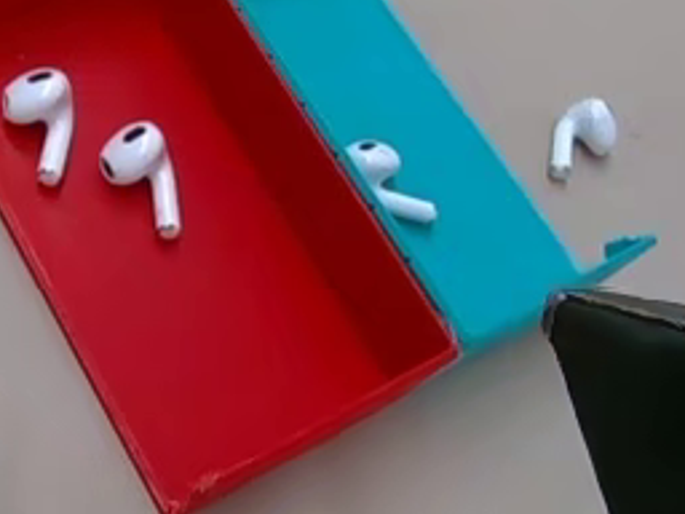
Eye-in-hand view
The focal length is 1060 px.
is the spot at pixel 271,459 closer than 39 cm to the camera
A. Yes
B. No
A
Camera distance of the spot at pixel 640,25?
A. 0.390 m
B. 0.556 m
A
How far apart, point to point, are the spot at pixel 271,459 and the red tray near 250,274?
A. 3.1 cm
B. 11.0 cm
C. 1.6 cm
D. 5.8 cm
D
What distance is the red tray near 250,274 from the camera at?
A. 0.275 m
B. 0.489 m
A
